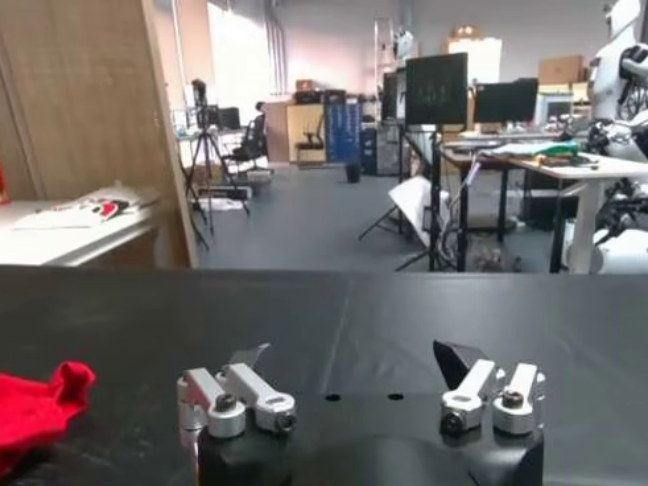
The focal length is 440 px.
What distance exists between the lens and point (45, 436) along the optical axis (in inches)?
12.67

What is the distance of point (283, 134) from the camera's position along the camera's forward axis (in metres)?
7.003

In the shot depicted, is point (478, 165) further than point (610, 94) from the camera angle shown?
No

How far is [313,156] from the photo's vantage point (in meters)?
7.091

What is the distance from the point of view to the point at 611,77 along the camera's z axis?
2305 mm

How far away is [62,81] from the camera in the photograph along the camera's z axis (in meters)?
1.420

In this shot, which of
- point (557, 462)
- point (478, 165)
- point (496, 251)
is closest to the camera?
point (557, 462)

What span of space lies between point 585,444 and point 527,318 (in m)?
0.194

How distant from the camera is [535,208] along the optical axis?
3.626m

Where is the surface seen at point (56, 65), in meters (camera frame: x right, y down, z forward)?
(-0.857, -0.567, 1.405)

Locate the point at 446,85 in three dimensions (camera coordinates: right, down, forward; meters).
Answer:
(0.580, -0.744, 2.046)

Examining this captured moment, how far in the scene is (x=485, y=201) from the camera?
161.61 inches

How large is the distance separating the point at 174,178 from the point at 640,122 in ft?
7.442

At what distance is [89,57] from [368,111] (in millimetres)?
5810

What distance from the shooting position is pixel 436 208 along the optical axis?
229.2 cm

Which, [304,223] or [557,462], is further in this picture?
[304,223]

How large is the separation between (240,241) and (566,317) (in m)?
3.364

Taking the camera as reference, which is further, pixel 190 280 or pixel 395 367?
pixel 190 280

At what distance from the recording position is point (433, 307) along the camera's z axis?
53.3cm

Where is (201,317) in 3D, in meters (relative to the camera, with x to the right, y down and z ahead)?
(-0.152, 0.092, 0.540)

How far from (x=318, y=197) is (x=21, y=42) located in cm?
393.6

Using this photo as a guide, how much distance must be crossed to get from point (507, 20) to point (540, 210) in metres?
3.997

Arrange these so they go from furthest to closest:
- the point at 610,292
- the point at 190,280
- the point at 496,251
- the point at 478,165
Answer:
the point at 496,251
the point at 478,165
the point at 190,280
the point at 610,292
